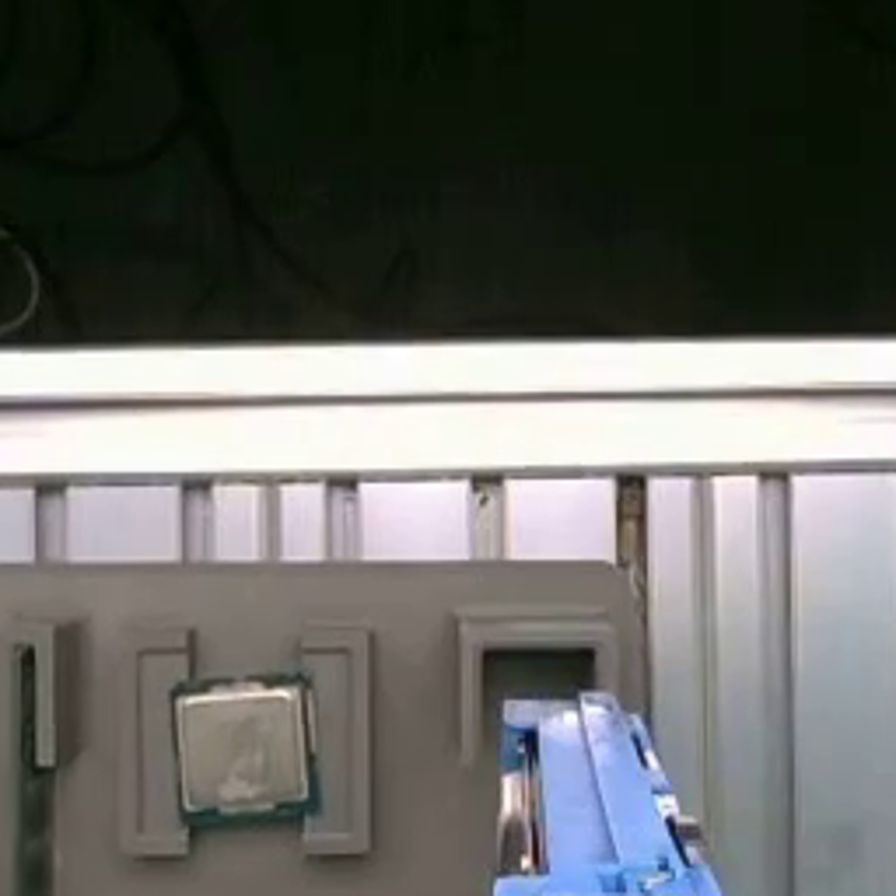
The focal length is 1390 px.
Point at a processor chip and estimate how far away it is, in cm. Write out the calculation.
Pixel: (239, 726)
Edge pixels: (241, 679), (248, 822)
Span in the image = √((248 − 241)² + (822 − 679)²) = 143 px
Physical span ≈ 3.7 cm
Depth = focal length × physical span ÷ span in the image = 1390 × 3.7 ÷ 143 = 36.0 cm
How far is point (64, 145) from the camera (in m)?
1.210
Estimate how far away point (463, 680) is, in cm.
35.4
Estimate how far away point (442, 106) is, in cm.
122.0
